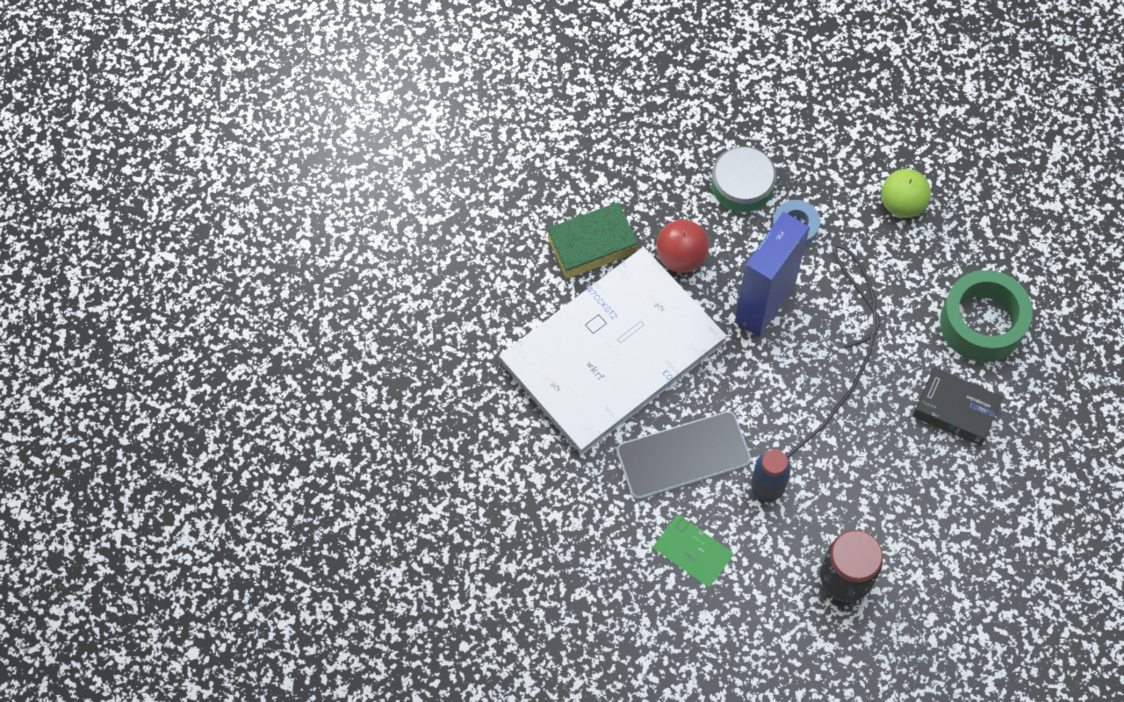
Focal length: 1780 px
In the real scene, the jar seen at (851, 566) and the card seen at (693, 550) are separated by 0.7 feet, point to point.
The z-distance from the camera to the book seen at (612, 350) is 7.4 feet.
The real-world distance between the book seen at (612, 350) and the surface at (221, 633) is approximately 2.0 feet.
The can seen at (743, 179) is at a depth of 7.7 feet.
The surface at (414, 509) appears at a camera distance of 7.3 feet.
